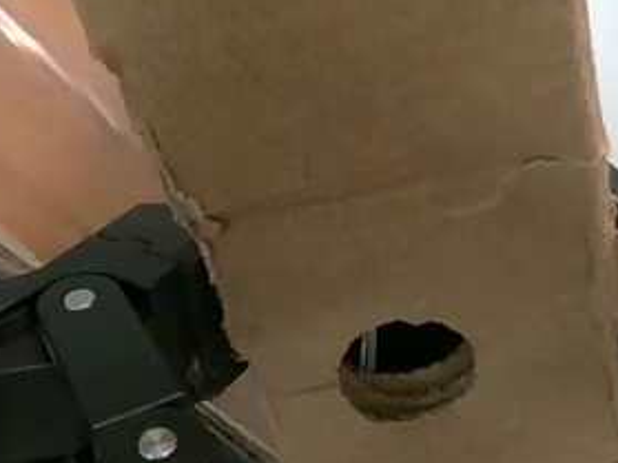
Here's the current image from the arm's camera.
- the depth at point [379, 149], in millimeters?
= 117
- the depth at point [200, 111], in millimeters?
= 115
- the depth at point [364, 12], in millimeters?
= 107
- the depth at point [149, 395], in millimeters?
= 104
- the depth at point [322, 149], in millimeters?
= 117
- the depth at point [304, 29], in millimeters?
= 109
